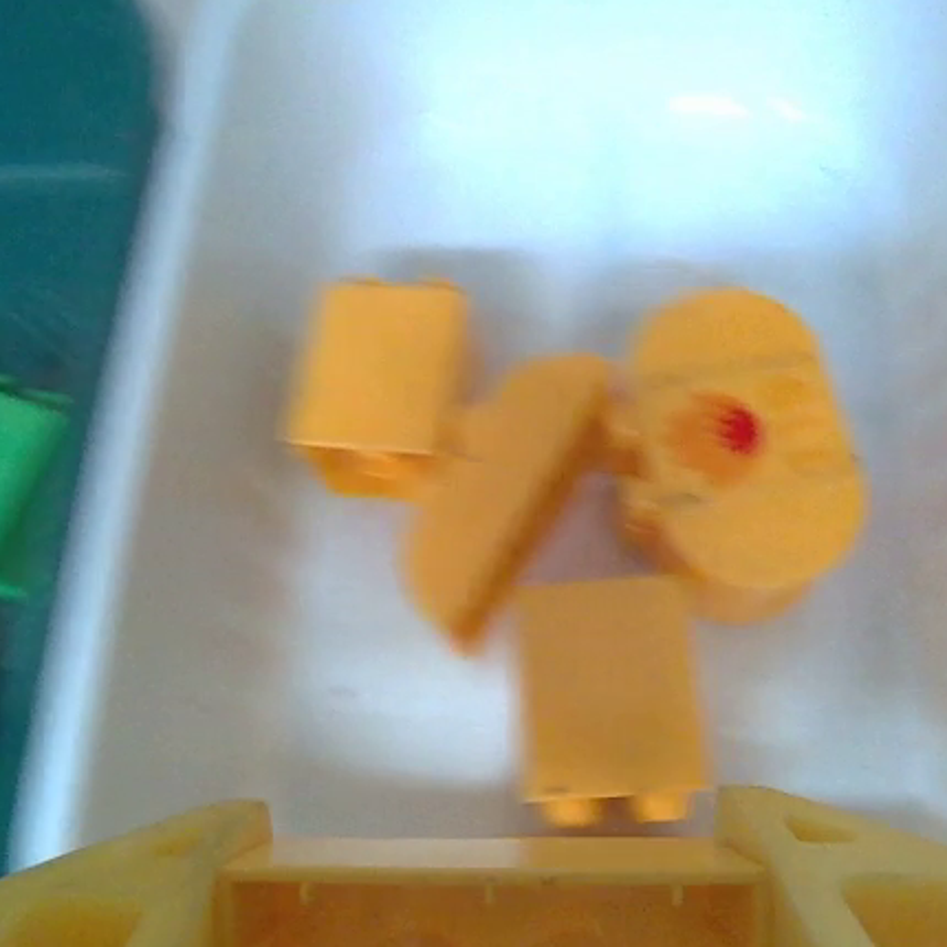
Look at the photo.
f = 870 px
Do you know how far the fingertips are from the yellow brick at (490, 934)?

2.1 cm

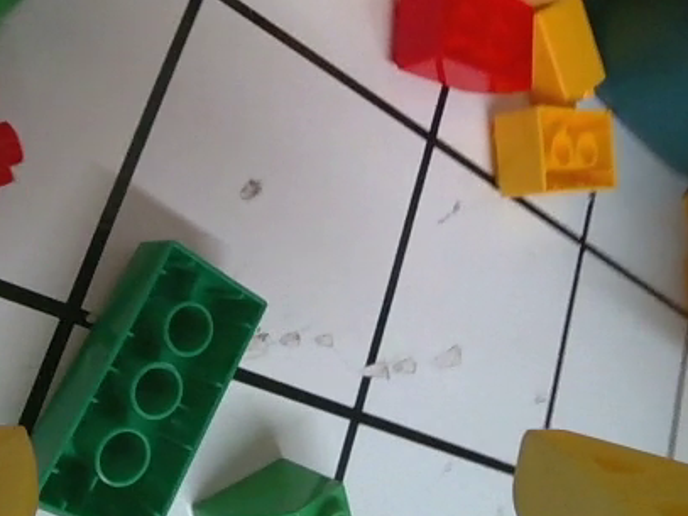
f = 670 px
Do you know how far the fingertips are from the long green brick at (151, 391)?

7.3 cm

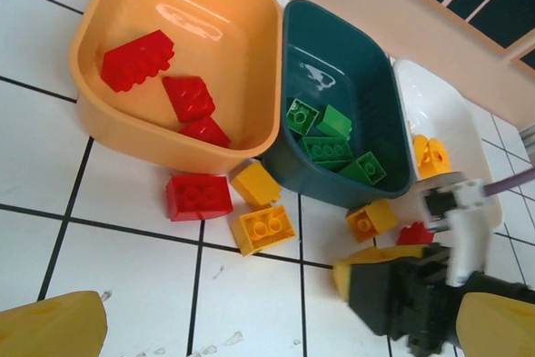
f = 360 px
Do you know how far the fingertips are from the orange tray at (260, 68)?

32.1 cm

